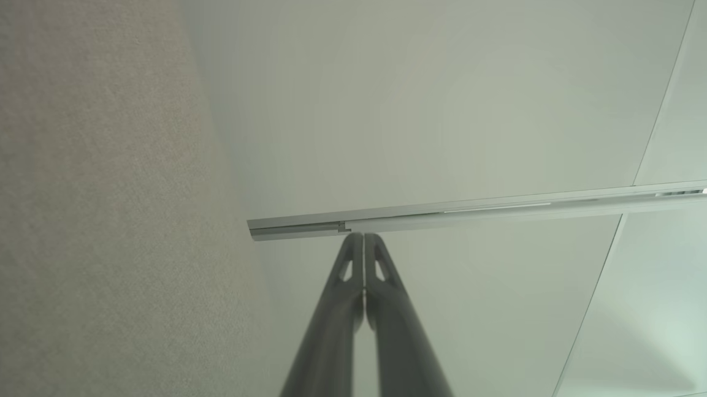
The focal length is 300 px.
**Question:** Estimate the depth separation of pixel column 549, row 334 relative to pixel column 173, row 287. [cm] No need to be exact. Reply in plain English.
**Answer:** Along the optical axis, pixel column 549, row 334 lies beyond pixel column 173, row 287 by 73 centimeters.

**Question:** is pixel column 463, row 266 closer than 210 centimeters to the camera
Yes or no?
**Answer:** yes

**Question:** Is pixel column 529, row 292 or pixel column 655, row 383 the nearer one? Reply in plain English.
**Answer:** The nearer to the camera, of pixel column 529, row 292 and pixel column 655, row 383, is pixel column 529, row 292.

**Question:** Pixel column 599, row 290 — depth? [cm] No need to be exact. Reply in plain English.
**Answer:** The camera's distance to pixel column 599, row 290 comes out to 90 centimeters.

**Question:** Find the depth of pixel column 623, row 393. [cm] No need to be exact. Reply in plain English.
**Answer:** The camera is separated from pixel column 623, row 393 by 109 centimeters.

